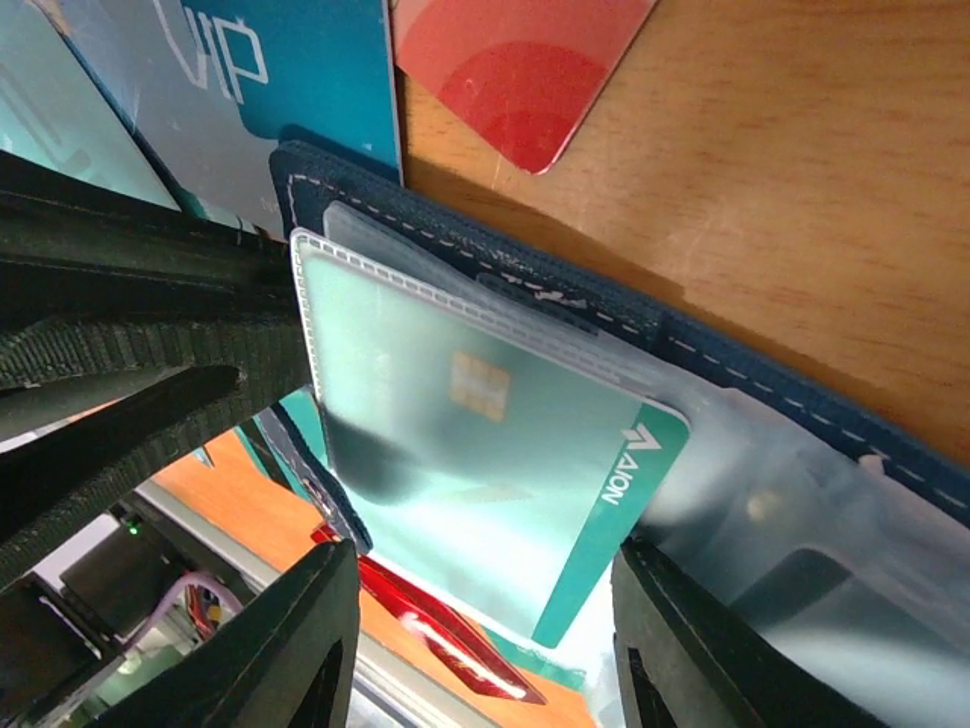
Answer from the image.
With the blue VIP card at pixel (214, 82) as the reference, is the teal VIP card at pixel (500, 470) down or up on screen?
Down.
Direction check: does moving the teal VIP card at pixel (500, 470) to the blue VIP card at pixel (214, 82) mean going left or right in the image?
Left.
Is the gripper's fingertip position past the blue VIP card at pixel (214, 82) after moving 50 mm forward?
Yes.
